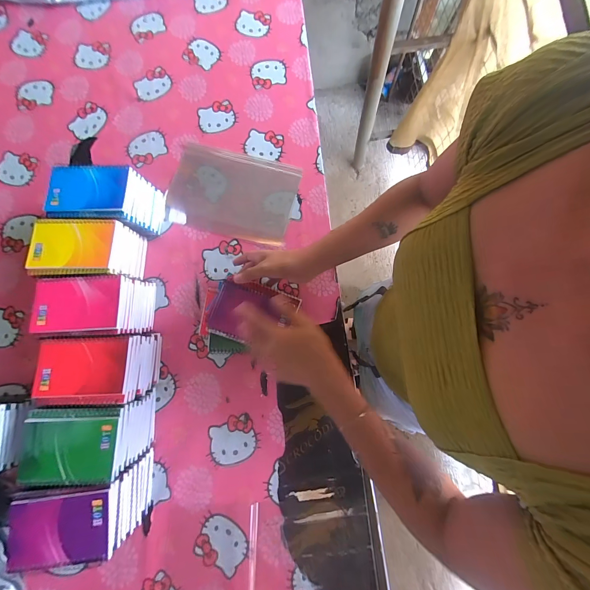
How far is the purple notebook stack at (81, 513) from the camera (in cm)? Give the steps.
Edges: (8, 546), (151, 497)
Physical span ~ 22.4 cm
Span in the image = sqrt((151 - 8)**2 + (546 - 497)**2) = 151 px
Focal length ~ 300 px
Depth = focal length * physical span / span in the image = 300 * 22.4 / 151 = 44.5 cm
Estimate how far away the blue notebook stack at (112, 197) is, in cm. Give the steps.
Edges: (48, 183), (166, 207)
Physical span ~ 21.7 cm
Span in the image = sqrt((166 - 48)**2 + (207 - 183)**2) = 120 px
Depth = focal length * physical span / span in the image = 300 * 21.7 / 120 = 54.2 cm
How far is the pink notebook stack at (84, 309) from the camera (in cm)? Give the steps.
Edges: (32, 307), (155, 303)
Physical span ~ 20.8 cm
Span in the image = sqrt((155 - 32)**2 + (307 - 303)**2) = 123 px
Depth = focal length * physical span / span in the image = 300 * 20.8 / 123 = 50.7 cm
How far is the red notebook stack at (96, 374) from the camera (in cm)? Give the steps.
Edges: (35, 372), (160, 366)
Physical span ~ 20.3 cm
Span in the image = sqrt((160 - 35)**2 + (372 - 366)**2) = 125 px
Depth = focal length * physical span / span in the image = 300 * 20.3 / 125 = 48.7 cm
